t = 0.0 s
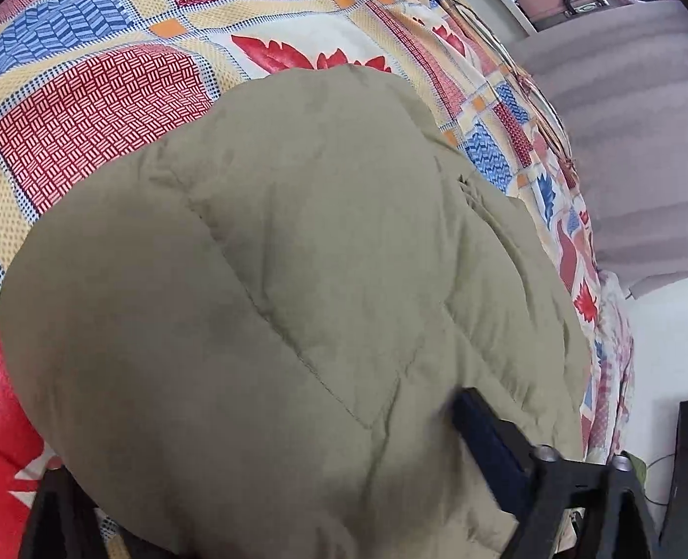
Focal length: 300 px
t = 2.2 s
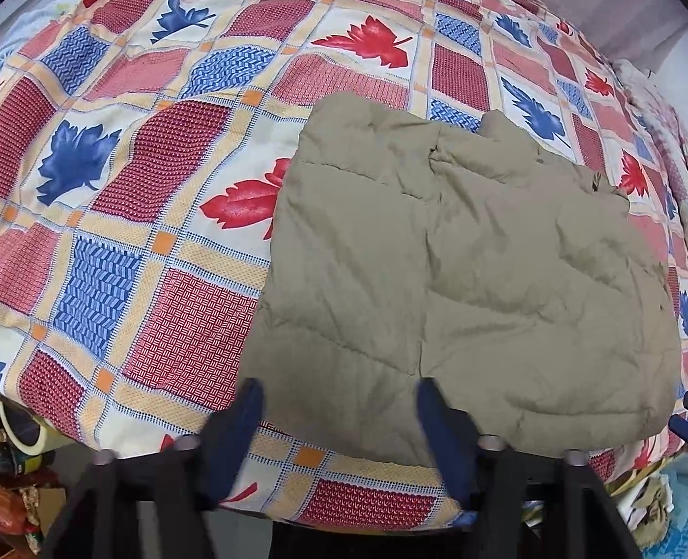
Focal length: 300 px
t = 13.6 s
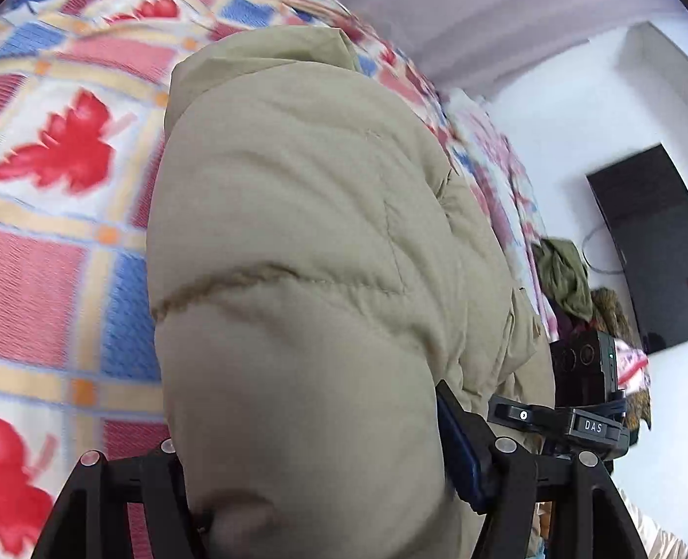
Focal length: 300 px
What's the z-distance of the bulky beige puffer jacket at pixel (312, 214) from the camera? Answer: 9.3 cm or so.
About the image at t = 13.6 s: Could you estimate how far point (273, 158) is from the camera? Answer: It's roughly 9.5 cm from the lens.
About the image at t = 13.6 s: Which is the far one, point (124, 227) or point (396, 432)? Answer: Point (124, 227) lies farther out.
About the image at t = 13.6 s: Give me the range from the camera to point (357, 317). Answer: The depth is 9.0 cm.
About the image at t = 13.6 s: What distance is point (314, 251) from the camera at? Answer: About 8.9 cm from the camera.
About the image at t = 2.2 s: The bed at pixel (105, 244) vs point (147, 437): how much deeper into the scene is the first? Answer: 4.7 cm behind.
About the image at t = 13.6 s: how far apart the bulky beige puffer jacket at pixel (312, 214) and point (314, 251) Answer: 1.3 cm or so.
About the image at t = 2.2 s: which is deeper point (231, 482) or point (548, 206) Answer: I think point (548, 206).
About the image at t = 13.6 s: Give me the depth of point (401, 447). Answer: Maybe 8.1 cm.
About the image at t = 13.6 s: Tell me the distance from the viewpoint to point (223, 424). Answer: Close to 7.0 cm.
